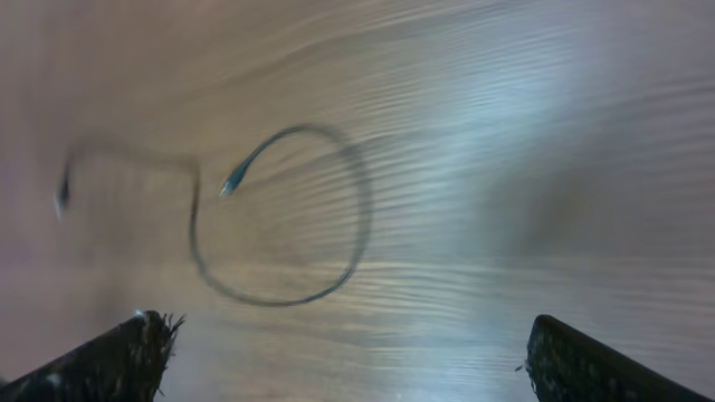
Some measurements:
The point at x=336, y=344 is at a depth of 391 mm.
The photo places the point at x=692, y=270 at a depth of 253 mm.
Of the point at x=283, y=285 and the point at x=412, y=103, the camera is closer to the point at x=412, y=103.
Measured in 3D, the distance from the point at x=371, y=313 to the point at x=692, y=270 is 256 mm.
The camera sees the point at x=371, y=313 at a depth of 367 mm.
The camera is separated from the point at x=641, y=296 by 267 mm.
